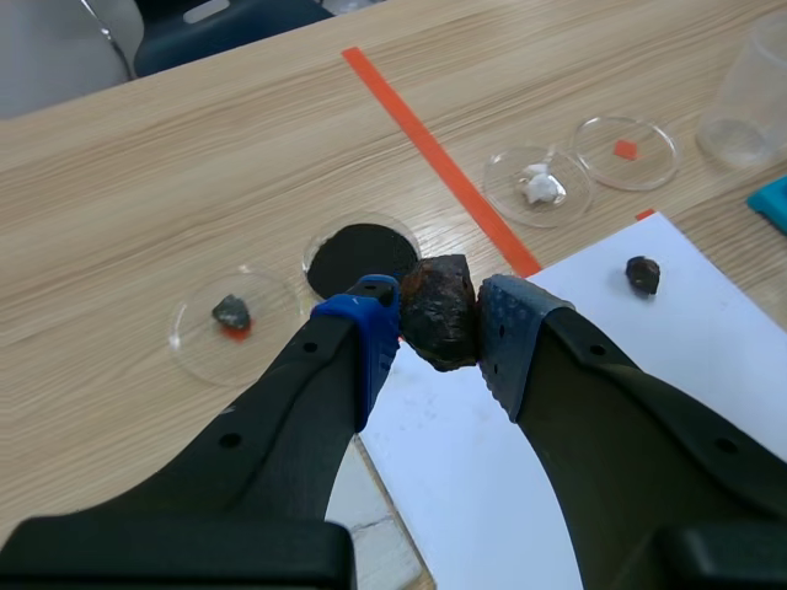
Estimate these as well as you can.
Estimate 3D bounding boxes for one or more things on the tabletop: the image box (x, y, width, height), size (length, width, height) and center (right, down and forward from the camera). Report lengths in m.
clear petri dish: [483, 145, 111, 82], [0.088, 0.086, 0.016], [0.123, -0.098, 0.405] m

